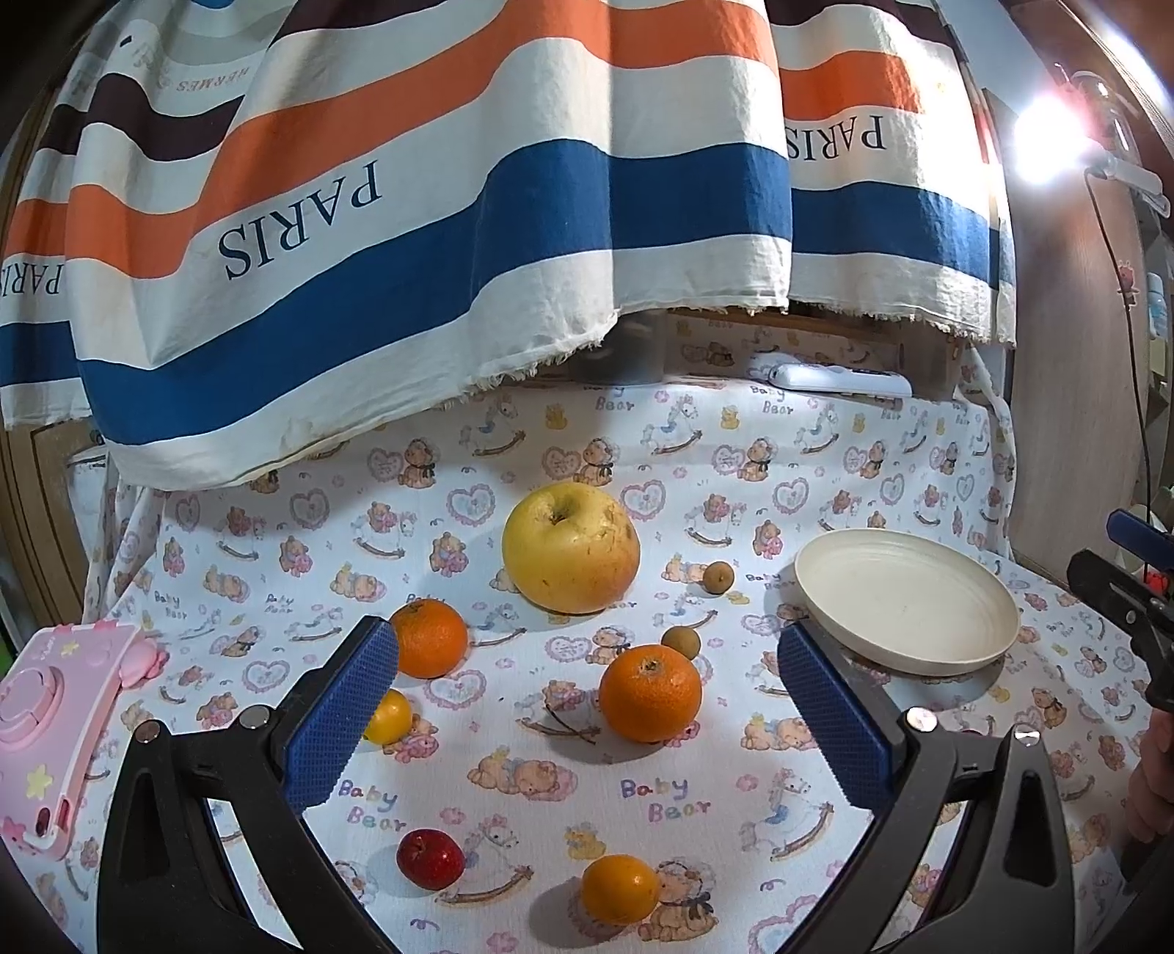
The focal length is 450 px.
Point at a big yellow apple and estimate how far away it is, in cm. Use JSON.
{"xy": [569, 541], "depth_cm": 26.5}
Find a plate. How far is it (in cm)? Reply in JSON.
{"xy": [910, 604], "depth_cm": 27.1}
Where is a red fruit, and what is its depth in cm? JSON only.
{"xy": [430, 859], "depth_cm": 11.5}
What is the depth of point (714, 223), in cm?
23.4
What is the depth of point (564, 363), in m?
0.336
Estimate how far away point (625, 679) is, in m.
0.192
